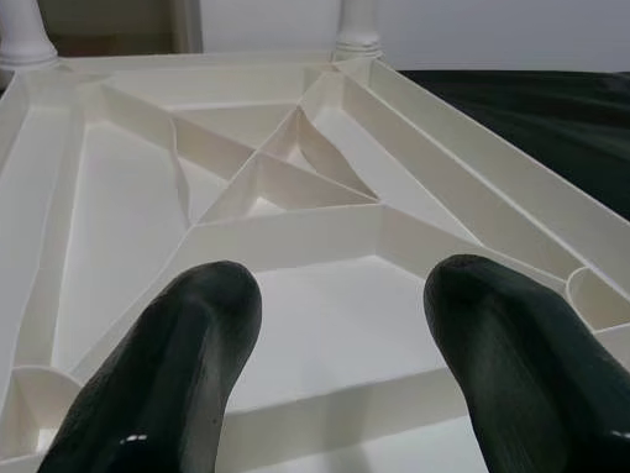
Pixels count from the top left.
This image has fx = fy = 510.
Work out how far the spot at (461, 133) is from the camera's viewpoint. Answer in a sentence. In camera coordinates, the spot at (461, 133) has a depth of 14.5 in.
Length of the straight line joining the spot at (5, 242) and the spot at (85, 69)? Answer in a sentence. The spot at (5, 242) and the spot at (85, 69) sit about 9.5 in from each other.
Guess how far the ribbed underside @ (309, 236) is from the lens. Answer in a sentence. The camera sees the ribbed underside @ (309, 236) at a depth of 10.6 in.
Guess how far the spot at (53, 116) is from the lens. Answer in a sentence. The distance between the camera and the spot at (53, 116) comes out to 14.8 in.
